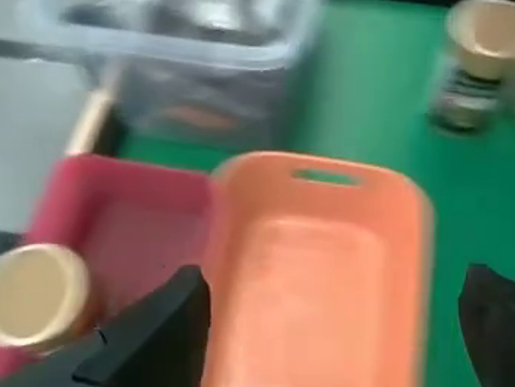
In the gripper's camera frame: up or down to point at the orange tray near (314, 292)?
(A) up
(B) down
B
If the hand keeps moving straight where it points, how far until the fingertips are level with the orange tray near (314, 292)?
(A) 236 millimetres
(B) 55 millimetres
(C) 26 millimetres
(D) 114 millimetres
A
